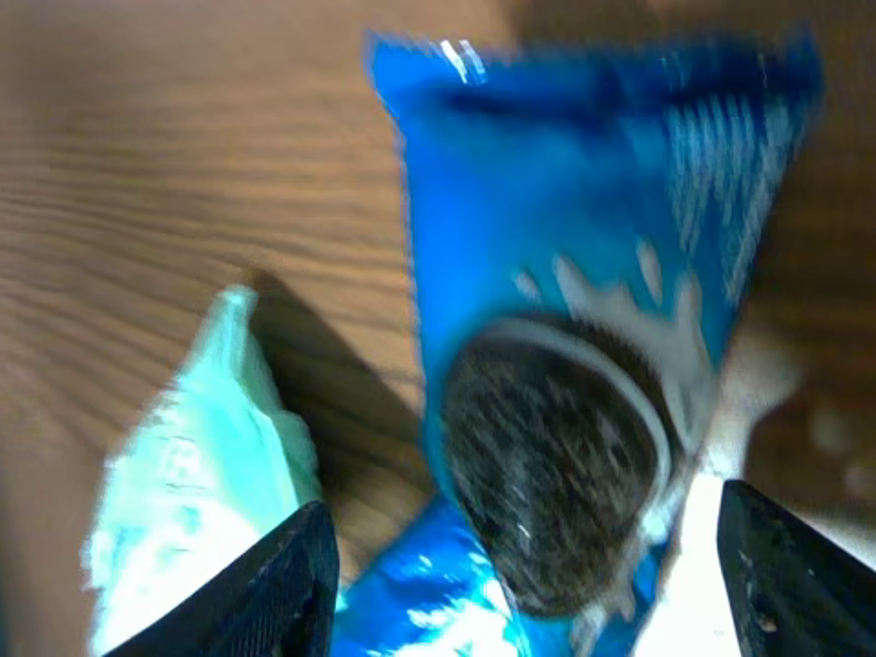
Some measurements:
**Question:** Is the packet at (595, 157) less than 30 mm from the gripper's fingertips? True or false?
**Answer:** false

